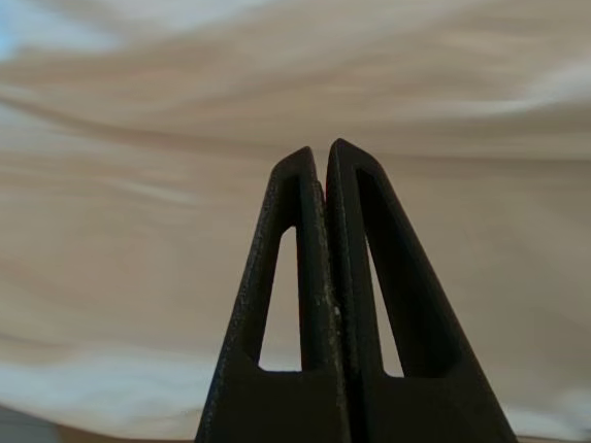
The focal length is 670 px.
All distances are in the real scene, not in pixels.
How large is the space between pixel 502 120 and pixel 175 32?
174mm

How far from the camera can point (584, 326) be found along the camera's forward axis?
17.27 inches

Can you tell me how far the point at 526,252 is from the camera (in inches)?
16.29

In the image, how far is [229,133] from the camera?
382mm

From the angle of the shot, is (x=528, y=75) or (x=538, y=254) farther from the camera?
(x=538, y=254)

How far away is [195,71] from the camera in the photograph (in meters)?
0.357

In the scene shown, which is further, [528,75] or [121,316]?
[121,316]

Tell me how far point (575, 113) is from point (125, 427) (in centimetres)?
38.2

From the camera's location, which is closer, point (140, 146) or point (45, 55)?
point (45, 55)

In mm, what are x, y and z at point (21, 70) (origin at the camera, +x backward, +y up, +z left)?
(-388, 90, 163)

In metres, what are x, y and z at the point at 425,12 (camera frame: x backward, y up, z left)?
(-0.326, 0.102, -0.063)

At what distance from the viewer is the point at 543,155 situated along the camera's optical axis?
1.181 ft

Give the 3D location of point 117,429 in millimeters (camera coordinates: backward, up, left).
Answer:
(-514, -158, 137)

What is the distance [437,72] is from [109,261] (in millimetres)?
264

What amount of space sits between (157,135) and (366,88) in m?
0.134

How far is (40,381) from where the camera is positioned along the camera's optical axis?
0.532m

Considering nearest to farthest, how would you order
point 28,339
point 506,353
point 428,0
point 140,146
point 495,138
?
point 428,0 → point 495,138 → point 140,146 → point 506,353 → point 28,339

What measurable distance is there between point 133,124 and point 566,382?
335 mm

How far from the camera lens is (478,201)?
0.399 meters

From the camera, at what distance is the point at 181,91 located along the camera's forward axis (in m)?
0.367

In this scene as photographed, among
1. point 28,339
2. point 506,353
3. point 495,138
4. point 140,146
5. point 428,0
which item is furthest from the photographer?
point 28,339

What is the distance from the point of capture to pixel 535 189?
389 millimetres

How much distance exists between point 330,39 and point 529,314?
22.7 centimetres
